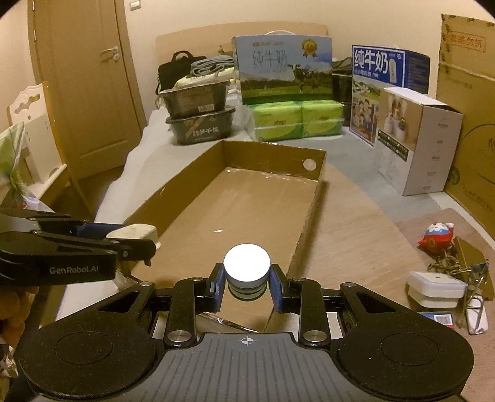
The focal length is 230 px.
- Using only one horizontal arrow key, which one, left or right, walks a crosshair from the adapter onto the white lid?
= right
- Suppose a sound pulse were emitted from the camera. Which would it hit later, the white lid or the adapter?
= the adapter
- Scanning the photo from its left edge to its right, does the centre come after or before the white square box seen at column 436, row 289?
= before
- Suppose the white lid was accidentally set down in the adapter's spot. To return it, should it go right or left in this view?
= right
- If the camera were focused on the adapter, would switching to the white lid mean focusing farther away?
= no
